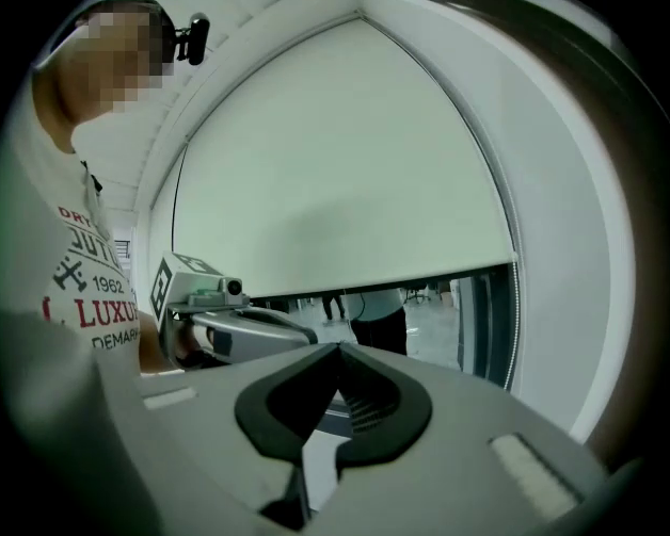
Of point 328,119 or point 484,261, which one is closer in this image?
point 484,261

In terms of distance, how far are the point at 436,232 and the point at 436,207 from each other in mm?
73

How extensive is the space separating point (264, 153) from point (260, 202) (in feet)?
0.79

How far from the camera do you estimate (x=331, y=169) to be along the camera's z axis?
0.50m

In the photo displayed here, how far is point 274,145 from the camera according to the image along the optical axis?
1.906 ft

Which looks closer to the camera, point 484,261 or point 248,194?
point 484,261

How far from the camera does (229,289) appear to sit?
0.530ft

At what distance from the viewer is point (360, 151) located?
464 mm

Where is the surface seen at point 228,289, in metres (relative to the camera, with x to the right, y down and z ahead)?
(-0.117, 0.024, 0.160)

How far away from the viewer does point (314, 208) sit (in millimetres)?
528

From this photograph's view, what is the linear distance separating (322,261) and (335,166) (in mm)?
327

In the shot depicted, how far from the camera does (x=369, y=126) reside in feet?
1.47

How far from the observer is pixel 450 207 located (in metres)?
0.36

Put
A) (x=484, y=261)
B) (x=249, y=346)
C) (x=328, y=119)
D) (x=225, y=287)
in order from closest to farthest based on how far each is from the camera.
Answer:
(x=249, y=346) → (x=225, y=287) → (x=484, y=261) → (x=328, y=119)

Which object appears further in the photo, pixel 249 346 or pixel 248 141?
pixel 248 141

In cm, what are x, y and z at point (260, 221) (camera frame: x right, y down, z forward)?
(-30.1, -18.9, 60.9)

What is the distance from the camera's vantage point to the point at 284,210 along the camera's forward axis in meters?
0.57

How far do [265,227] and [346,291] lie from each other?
40.5 cm

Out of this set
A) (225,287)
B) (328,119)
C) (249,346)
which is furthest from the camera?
(328,119)

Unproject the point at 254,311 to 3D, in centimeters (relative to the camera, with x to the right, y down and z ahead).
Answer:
(-9.3, 5.0, 17.3)

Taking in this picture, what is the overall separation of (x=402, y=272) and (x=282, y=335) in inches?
15.61

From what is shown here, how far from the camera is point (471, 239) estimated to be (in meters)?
0.34

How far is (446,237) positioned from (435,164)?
0.22m
